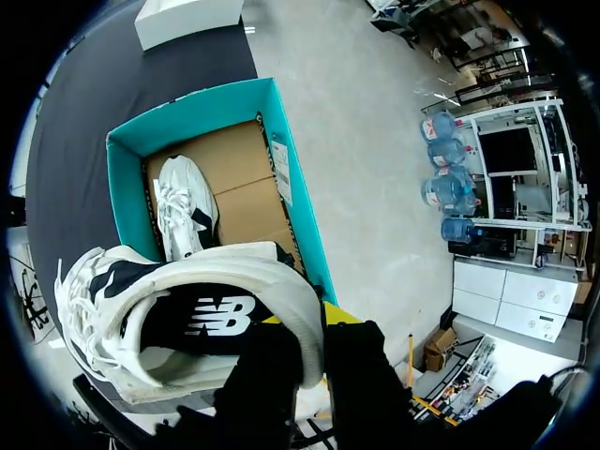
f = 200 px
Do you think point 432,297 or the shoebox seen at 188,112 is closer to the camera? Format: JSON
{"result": "shoebox seen at 188,112"}
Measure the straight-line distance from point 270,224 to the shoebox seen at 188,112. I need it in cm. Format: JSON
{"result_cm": 27.5}
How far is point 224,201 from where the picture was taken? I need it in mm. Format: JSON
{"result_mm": 365}
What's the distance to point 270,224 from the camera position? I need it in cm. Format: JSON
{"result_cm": 40.6}
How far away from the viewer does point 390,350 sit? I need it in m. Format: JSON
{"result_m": 1.735}
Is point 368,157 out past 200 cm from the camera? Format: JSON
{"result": false}
